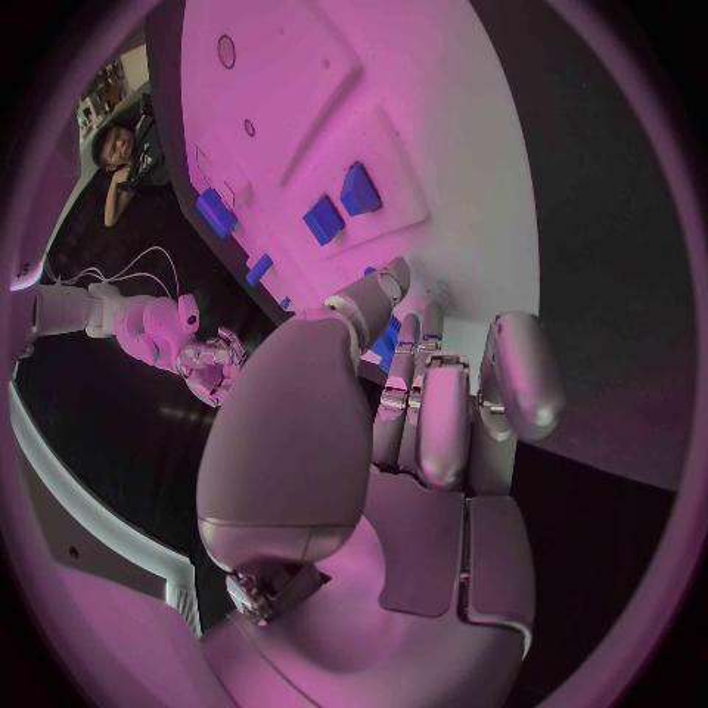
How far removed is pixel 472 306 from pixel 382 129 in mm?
101

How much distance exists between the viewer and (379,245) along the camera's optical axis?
0.14m

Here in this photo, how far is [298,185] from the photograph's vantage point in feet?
0.43

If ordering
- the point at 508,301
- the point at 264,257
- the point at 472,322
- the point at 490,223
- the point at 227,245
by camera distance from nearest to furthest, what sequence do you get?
the point at 490,223 → the point at 508,301 → the point at 472,322 → the point at 264,257 → the point at 227,245

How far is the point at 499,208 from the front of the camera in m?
0.07

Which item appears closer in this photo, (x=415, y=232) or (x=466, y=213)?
(x=466, y=213)

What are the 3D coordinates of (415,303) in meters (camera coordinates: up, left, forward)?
(0.033, -0.047, 0.158)

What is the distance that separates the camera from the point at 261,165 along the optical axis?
12.9 cm

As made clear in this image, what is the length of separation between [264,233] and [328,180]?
0.15 m

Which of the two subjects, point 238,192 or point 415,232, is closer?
point 415,232

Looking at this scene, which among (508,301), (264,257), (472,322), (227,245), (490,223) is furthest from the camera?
(227,245)

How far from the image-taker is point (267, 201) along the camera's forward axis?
0.17 m

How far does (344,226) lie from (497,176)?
99 millimetres

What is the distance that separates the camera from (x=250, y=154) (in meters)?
0.12

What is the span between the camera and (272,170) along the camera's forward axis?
12.5 cm

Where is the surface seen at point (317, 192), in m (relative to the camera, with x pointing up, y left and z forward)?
(0.089, 0.027, 0.120)

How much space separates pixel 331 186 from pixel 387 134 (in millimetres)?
49

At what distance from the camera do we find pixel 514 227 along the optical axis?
2.76 inches

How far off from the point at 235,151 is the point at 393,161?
16.1 cm

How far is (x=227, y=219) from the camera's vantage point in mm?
223

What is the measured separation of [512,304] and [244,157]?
0.23 m

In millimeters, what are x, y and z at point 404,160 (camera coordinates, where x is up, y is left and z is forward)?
(76, -23, 79)

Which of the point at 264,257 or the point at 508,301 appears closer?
the point at 508,301
